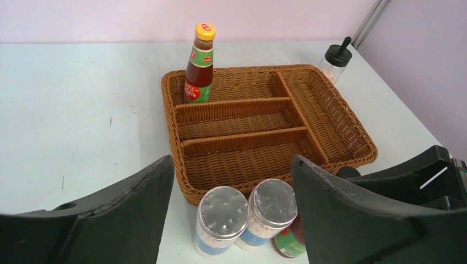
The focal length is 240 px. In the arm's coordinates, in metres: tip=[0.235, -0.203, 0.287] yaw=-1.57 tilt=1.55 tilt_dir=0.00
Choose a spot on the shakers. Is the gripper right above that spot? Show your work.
Shakers: at (222, 219)
Spot straight below the gripper: (209, 224)
Gap right in the picture ≈ 0.013 m
Gap up in the picture ≈ 0.006 m
Picture right, in the arm's axes = (cos(yaw), sin(yaw)) = (cos(-1.57), sin(-1.57)) = (0.001, -1.000)
Picture up, in the arm's axes = (-sin(yaw), cos(yaw)) = (1.000, 0.001)
Move = gap right * picture right + gap up * picture up = 0.013 * (0.001, -1.000) + 0.006 * (1.000, 0.001) = (0.006, -0.013) m
New position = tip + move = (0.235, -0.203) + (0.006, -0.013) = (0.241, -0.216) m
Length of the move = sqrt(0.006^2 + (-0.013)^2) = 0.014 m
Lined up (within 0.02 m)? 0.014 < 0.02, so yes
